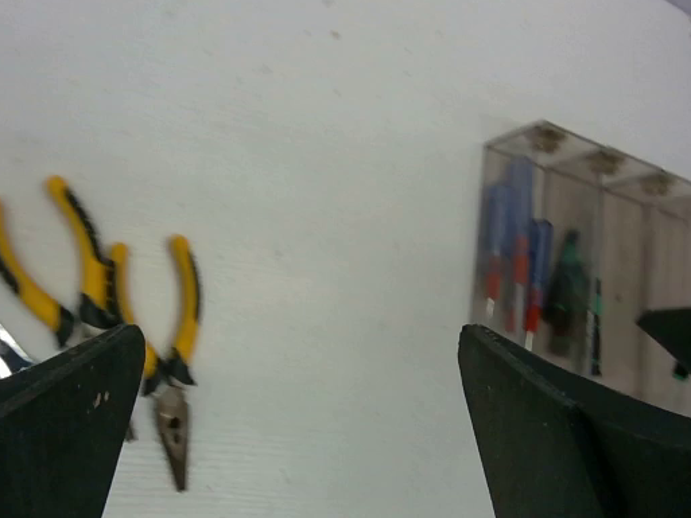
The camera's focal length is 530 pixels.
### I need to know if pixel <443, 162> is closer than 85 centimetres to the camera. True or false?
True.

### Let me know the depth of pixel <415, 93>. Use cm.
45 centimetres.

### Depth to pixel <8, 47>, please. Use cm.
30 centimetres.

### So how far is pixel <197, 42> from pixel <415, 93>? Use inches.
7 inches.

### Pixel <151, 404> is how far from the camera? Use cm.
32 centimetres.

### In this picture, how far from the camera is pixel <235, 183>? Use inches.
14 inches.

